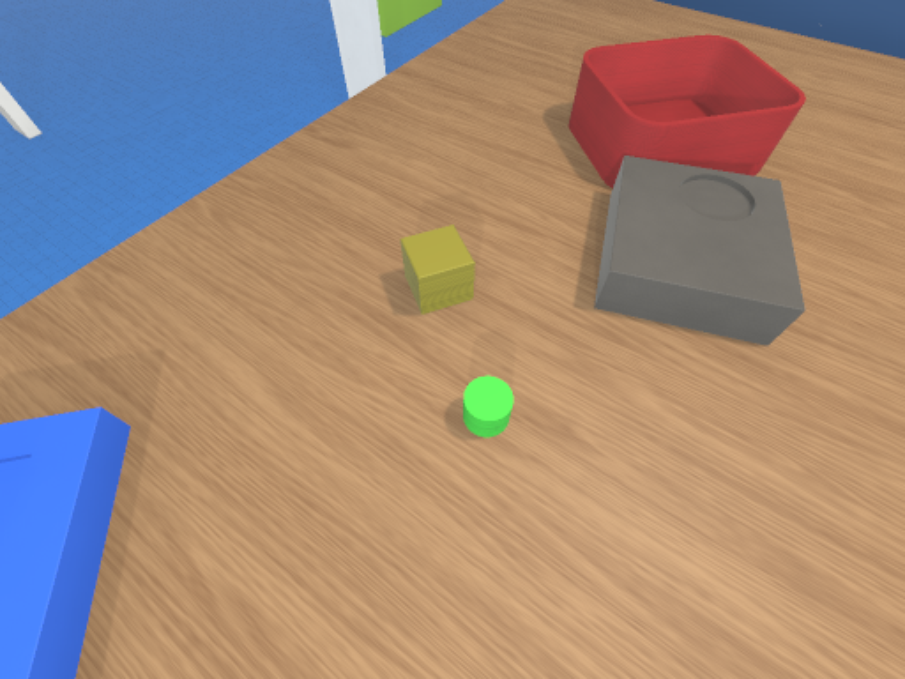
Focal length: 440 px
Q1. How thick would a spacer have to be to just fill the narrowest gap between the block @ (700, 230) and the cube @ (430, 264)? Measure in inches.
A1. 3.3

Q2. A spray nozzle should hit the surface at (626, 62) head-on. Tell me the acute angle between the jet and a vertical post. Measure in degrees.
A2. 90

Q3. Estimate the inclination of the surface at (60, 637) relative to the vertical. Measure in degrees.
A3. 0

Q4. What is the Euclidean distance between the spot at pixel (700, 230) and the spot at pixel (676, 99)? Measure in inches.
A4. 9.5

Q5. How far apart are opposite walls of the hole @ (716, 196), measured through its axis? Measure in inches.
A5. 2.0

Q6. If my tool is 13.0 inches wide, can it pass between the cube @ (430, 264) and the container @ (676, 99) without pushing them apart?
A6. No

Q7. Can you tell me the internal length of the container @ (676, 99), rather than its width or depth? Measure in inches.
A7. 5.5

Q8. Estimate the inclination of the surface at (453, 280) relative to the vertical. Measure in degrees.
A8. 0

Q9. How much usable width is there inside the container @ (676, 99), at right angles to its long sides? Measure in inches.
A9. 4.8

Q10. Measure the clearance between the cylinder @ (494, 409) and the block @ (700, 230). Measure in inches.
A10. 3.9

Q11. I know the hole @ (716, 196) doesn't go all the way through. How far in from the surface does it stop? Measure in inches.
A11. 0.2

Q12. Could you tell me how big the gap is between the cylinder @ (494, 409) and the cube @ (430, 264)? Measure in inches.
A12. 2.8

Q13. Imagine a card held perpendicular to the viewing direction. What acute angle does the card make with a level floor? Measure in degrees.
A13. 34

